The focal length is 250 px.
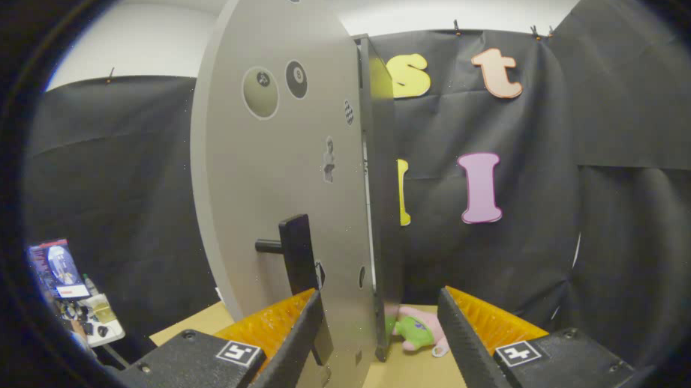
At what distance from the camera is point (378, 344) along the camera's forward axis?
0.520m

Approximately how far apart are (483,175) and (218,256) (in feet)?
3.138

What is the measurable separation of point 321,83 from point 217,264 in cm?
26.2

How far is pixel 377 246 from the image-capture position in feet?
1.571

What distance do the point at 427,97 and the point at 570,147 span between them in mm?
686

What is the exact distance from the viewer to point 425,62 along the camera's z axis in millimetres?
905

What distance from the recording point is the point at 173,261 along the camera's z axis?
44.45 inches

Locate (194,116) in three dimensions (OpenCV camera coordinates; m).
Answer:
(-0.095, -0.056, 0.125)

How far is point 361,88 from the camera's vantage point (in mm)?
449

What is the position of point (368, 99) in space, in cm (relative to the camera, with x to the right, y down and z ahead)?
(4.0, -21.3, 44.7)

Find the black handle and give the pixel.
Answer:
(298,255)

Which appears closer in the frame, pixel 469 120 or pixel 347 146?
pixel 347 146

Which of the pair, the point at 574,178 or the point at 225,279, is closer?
the point at 225,279

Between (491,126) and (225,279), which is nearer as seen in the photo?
(225,279)

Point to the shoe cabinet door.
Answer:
(279, 173)

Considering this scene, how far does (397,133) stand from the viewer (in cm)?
97.0

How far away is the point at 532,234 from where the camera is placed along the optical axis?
79.9 cm

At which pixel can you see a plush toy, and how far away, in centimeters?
(420,330), 58.4 centimeters

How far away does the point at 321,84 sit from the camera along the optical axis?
286mm

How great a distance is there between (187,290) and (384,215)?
136.0cm
